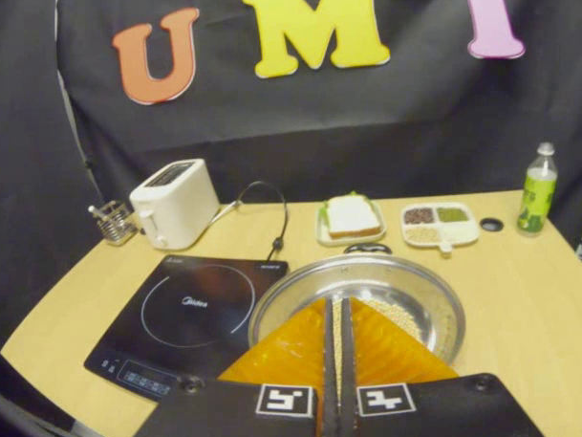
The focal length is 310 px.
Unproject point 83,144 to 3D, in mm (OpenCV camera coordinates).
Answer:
(-790, -274, 932)

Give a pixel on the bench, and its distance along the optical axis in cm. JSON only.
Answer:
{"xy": [540, 328], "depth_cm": 32.0}

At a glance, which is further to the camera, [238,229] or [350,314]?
[238,229]

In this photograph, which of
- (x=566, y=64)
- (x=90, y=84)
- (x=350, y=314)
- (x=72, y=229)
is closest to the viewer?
(x=350, y=314)

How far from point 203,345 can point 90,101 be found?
37.97 inches

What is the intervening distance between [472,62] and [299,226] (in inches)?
26.25

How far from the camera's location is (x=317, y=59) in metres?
0.69

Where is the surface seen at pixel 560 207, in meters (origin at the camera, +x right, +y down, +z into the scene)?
(0.871, -0.009, 0.722)

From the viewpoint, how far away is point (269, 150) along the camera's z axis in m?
0.84

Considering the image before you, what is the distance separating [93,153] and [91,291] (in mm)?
646

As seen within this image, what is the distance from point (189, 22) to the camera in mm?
668

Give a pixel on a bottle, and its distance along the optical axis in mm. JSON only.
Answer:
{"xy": [537, 189], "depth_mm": 431}

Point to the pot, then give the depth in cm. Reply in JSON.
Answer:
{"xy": [421, 301], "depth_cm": 42.1}

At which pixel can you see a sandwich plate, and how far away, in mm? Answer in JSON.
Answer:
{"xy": [351, 218], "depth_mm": 659}

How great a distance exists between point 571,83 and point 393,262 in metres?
0.81

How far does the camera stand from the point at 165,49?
720 millimetres

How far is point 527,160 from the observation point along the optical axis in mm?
702

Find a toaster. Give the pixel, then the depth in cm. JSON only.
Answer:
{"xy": [175, 204], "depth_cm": 66.1}

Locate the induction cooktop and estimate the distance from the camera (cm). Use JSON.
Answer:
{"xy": [186, 314], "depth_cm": 45.8}

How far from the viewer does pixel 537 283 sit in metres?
0.39

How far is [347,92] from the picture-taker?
0.72 m

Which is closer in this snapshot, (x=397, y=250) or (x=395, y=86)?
(x=397, y=250)

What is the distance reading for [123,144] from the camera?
919 mm
